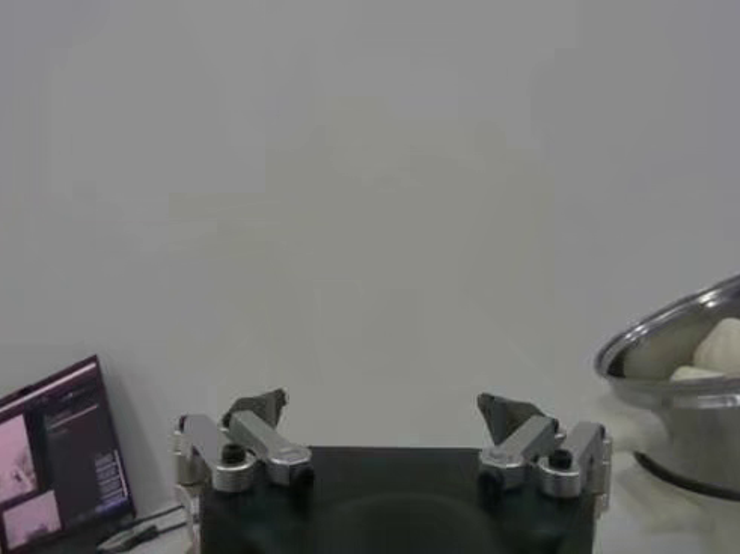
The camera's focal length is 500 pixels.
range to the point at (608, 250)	668 millimetres.
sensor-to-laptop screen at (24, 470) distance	827 millimetres.
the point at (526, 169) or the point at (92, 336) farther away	The point at (92, 336).
